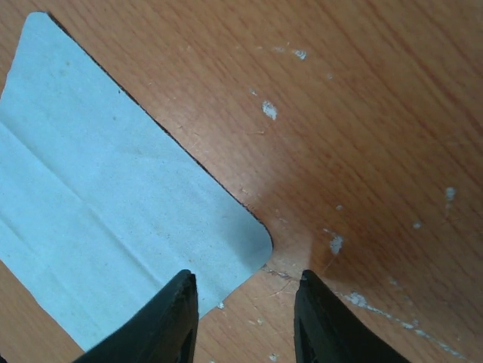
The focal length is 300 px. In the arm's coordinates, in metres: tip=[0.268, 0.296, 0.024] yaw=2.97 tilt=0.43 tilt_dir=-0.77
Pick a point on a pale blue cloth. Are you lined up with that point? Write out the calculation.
Pale blue cloth: at (109, 209)
Spot straight below the gripper: (259, 260)
Gap right in the image ≈ -0.068 m
Gap up in the image ≈ 0.013 m
Image right, in the arm's axes = (cos(yaw), sin(yaw)) = (cos(2.97), sin(2.97)) = (-0.985, 0.171)
Image up, in the arm's axes = (-sin(yaw), cos(yaw)) = (-0.171, -0.985)
Move = gap right · image right + gap up · image up = -0.068 · (-0.985, 0.171) + 0.013 · (-0.171, -0.985) = (0.065, -0.024) m
New position = tip + move = (0.268, 0.296) + (0.065, -0.024) = (0.333, 0.272) m
Distance to move = √(0.065² + (-0.024)²) = 0.069 m
Lined up (within 0.02 m)? 0.069 ≥ 0.02, so no
